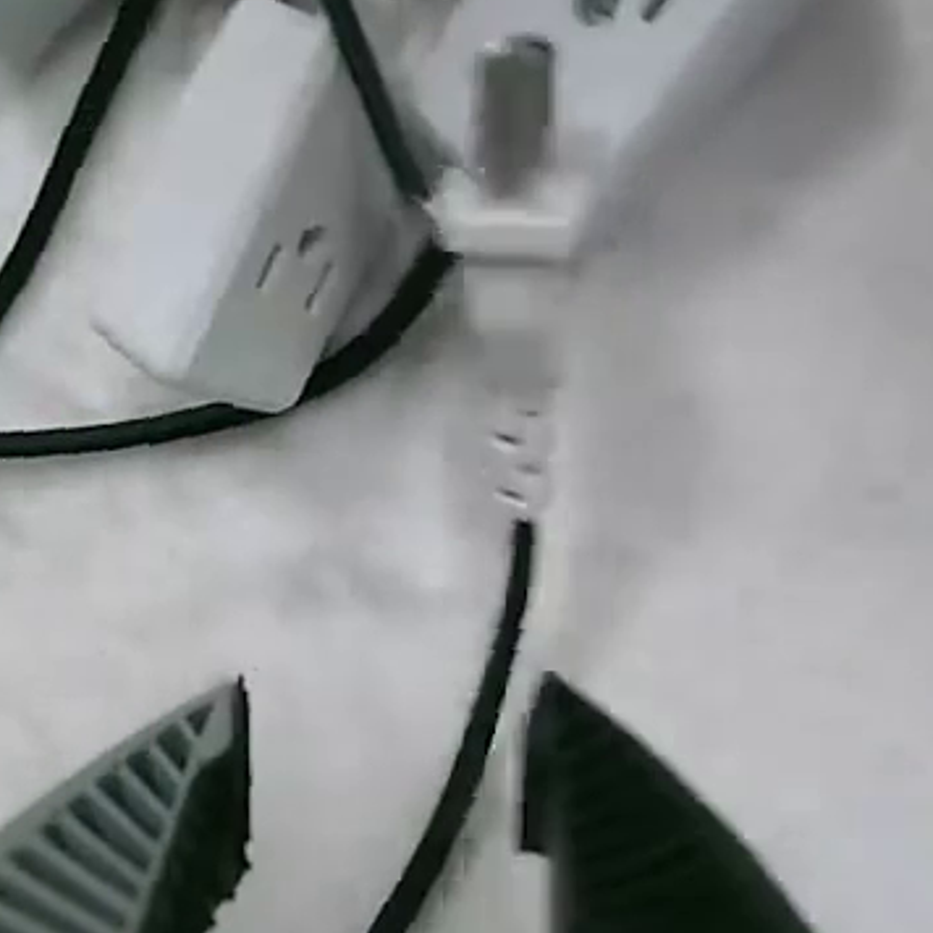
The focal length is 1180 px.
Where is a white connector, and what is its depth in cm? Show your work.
Position in the image: (268, 208)
Endpoints: (172, 382), (340, 65)
Span in pixels = sqrt((340 - 172)**2 + (382 - 65)**2) = 359 px
Physical span ~ 4.5 cm
Distance from the camera = focal length * physical span / span in pixels = 1180 * 4.5 / 359 = 14.8 cm
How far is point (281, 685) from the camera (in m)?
0.19
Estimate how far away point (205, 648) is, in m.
0.19
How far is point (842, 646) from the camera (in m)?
0.15
